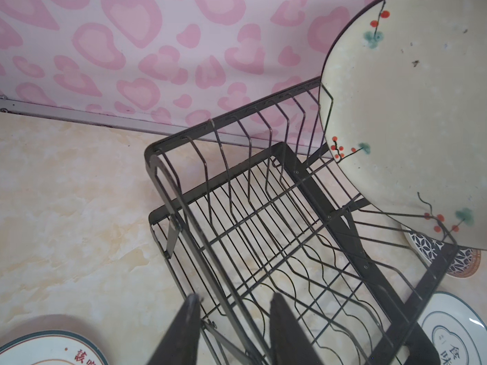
jaw alignment to the cream plate at column 447, row 72 ... 6.2 inches to the right and 2.9 inches up.
the cream plate at column 447, row 72 axial distance ahead of gripper ... 4.8 inches.
